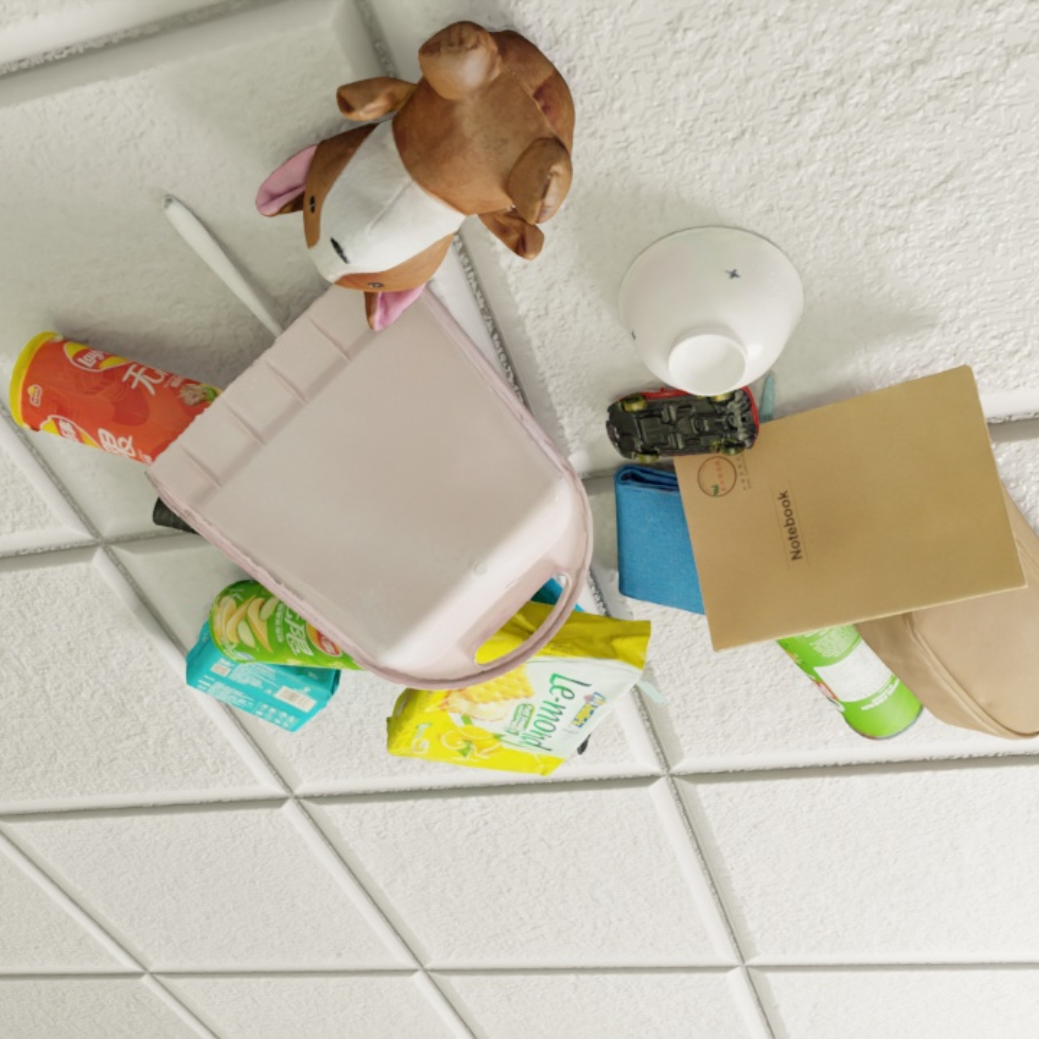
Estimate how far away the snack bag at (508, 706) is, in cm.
107.5
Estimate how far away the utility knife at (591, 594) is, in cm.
110.1
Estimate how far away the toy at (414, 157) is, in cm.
76.1
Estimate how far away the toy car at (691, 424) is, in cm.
91.2
